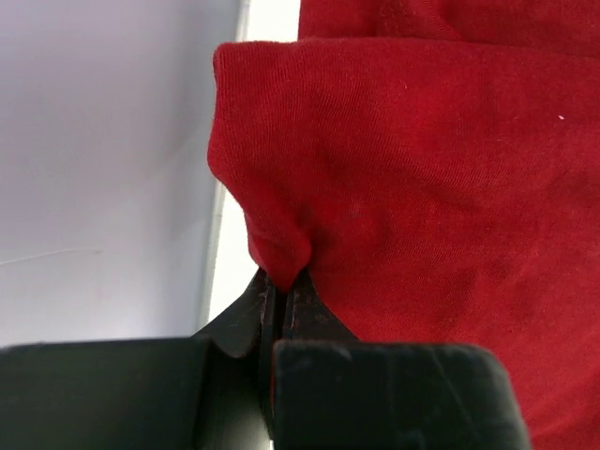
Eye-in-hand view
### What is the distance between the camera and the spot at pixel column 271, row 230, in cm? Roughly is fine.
Around 12 centimetres.

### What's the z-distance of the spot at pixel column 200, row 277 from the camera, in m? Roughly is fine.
I'd say 0.25 metres.

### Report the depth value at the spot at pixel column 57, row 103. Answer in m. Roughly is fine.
The camera is 0.13 metres from the spot at pixel column 57, row 103.

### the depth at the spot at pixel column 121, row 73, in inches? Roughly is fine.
It's about 6 inches away.

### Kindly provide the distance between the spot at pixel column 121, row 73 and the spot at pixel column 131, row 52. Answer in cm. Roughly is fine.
1 centimetre

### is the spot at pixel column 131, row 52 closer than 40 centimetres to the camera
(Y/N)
Y

